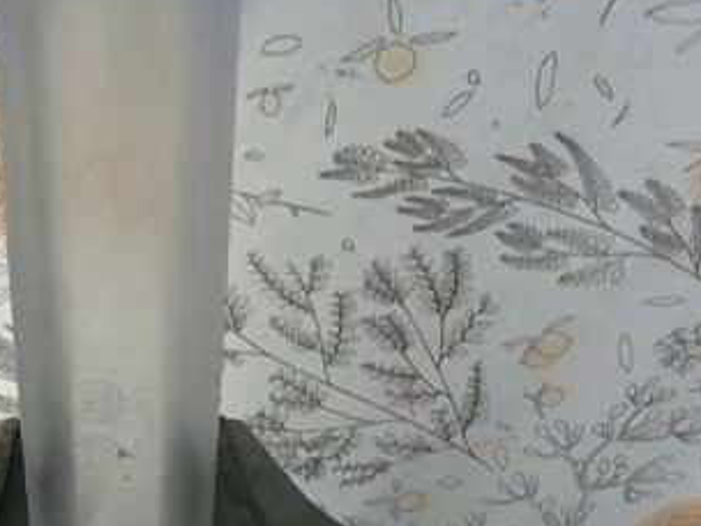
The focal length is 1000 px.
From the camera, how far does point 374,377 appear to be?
11.21 inches

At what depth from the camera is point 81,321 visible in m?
0.103

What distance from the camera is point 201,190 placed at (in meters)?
0.100

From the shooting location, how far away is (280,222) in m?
0.249

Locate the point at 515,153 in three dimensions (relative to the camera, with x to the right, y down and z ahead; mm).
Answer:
(37, -25, 250)

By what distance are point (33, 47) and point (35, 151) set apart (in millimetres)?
10

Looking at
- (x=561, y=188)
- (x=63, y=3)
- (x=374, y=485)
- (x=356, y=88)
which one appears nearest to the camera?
(x=63, y=3)

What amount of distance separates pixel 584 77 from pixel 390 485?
0.448 feet

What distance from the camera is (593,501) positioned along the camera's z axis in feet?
1.089

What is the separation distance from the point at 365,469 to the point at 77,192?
0.732 feet

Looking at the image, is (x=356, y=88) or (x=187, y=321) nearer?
(x=187, y=321)

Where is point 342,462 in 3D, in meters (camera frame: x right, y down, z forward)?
(-0.003, 0.060, 0.303)

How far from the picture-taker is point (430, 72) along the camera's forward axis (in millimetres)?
233

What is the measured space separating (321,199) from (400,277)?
0.033 metres

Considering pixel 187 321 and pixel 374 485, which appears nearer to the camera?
pixel 187 321

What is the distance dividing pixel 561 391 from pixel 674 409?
3.6cm

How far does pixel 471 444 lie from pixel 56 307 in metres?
0.221

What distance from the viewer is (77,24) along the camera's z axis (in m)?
0.090

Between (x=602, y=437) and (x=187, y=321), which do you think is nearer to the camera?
(x=187, y=321)

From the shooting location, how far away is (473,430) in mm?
304

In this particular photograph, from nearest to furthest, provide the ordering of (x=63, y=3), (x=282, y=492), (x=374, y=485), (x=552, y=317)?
(x=63, y=3), (x=282, y=492), (x=552, y=317), (x=374, y=485)

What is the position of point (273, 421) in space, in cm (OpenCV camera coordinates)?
(-2.3, 4.6, 28.9)

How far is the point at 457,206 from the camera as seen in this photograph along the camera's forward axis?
25.6 cm
